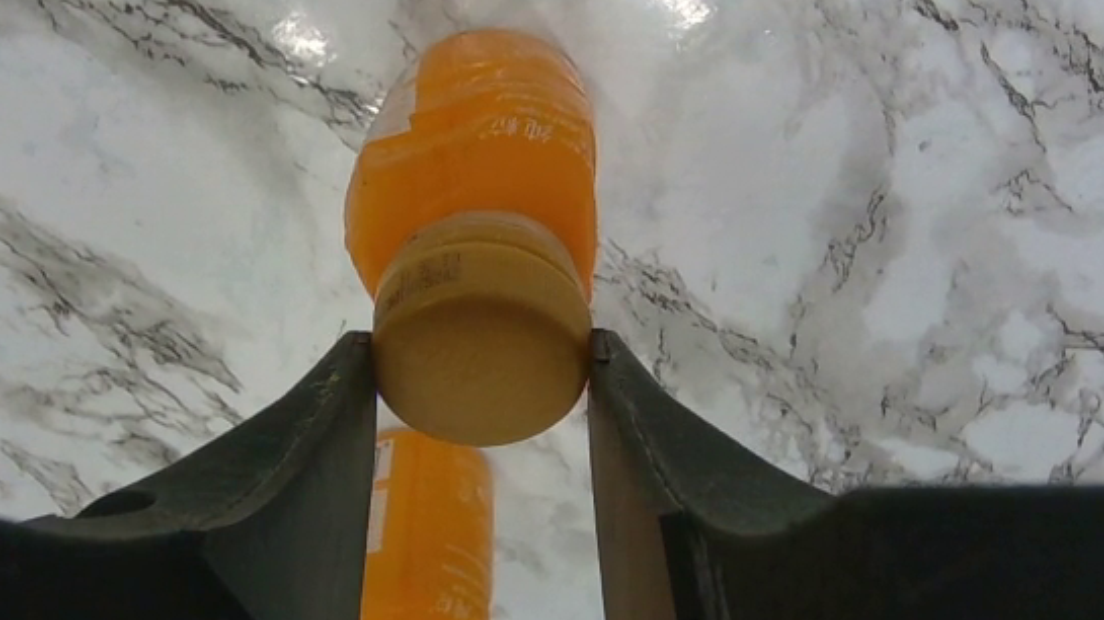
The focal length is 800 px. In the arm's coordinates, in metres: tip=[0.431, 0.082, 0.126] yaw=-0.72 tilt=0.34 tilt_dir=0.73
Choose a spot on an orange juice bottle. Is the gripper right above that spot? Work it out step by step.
Orange juice bottle: at (468, 197)
Where the gripper would land: (485, 346)
Error right in the image ≈ -0.002 m
Error up in the image ≈ 0.016 m
Image right, in the arm's axes = (cos(yaw), sin(yaw)) = (cos(-0.72), sin(-0.72)) = (0.752, -0.659)
Image up, in the arm's axes = (-sin(yaw), cos(yaw)) = (0.659, 0.752)
Move = error right * image right + error up * image up = -0.002 * (0.752, -0.659) + 0.016 * (0.659, 0.752) = (0.009, 0.013) m
Target = tip + move = (0.431, 0.082) + (0.009, 0.013) = (0.440, 0.095) m
Distance to move = sqrt(0.009^2 + 0.013^2) = 0.016 m
Lined up (within 0.02 m)? 0.016 < 0.02, so yes
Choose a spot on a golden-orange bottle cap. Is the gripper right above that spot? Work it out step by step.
Golden-orange bottle cap: at (483, 323)
Where the gripper would land: (485, 346)
Error right in the image ≈ 0.000 m
Error up in the image ≈ 0.012 m
Image right, in the arm's axes = (cos(yaw), sin(yaw)) = (cos(-0.72), sin(-0.72)) = (0.752, -0.659)
Image up, in the arm's axes = (-sin(yaw), cos(yaw)) = (0.659, 0.752)
Move = error right * image right + error up * image up = 0.000 * (0.752, -0.659) + 0.012 * (0.659, 0.752) = (0.008, 0.009) m
Target = tip + move = (0.431, 0.082) + (0.008, 0.009) = (0.439, 0.091) m
Distance to move = sqrt(0.008^2 + 0.009^2) = 0.012 m
Lined up (within 0.02 m)? 0.012 < 0.02, so yes
